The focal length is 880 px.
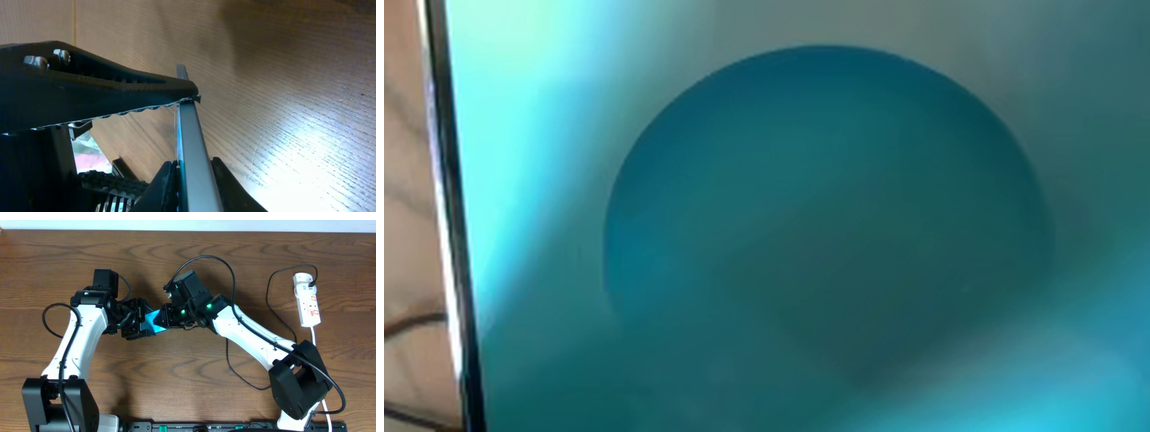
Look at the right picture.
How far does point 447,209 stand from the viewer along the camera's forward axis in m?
0.083

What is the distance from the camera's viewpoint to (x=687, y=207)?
80 millimetres

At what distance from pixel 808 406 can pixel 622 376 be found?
1.8cm

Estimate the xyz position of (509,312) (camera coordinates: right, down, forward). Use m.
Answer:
(-0.024, 0.009, 0.085)

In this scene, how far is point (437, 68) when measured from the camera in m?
0.077

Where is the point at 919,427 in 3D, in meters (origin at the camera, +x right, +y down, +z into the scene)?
(0.015, 0.020, 0.085)

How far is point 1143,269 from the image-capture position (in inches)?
3.05

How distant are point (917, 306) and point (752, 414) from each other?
0.064 ft

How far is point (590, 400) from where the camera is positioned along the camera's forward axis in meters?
0.088

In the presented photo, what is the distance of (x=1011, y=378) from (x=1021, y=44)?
0.104ft

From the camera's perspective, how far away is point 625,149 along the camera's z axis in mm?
78

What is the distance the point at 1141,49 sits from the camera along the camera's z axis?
0.071 meters

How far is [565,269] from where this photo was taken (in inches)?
3.26

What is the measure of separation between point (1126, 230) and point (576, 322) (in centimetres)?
5.1

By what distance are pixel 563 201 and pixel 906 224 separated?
31 millimetres

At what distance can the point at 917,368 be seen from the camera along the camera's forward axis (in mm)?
83

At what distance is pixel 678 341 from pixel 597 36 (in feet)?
0.097

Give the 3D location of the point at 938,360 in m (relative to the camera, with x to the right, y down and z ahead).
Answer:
(0.016, 0.014, 0.083)
